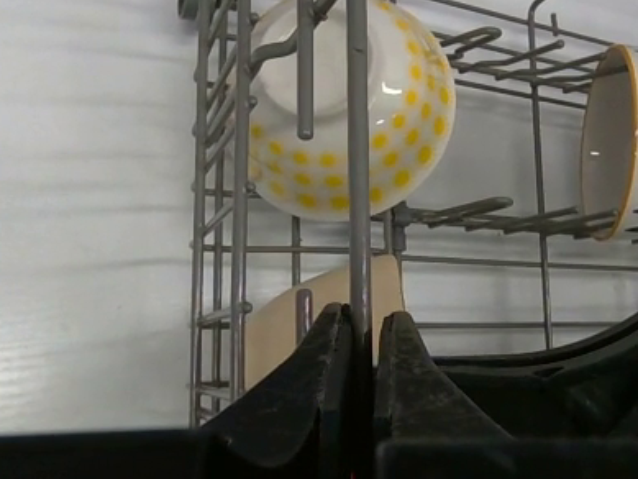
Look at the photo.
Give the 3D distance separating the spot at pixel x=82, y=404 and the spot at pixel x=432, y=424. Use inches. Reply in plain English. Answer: Straight line: 11.1 in.
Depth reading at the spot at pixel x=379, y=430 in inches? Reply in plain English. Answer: Approximately 3.2 in.
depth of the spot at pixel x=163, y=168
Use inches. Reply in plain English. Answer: Maybe 14.2 in.
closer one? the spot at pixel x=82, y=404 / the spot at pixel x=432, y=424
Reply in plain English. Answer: It's the spot at pixel x=432, y=424.
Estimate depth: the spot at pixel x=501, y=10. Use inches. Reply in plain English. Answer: I'd say 18.0 in.
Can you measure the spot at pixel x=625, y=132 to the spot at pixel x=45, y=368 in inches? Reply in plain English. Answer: Estimated: 12.5 in.
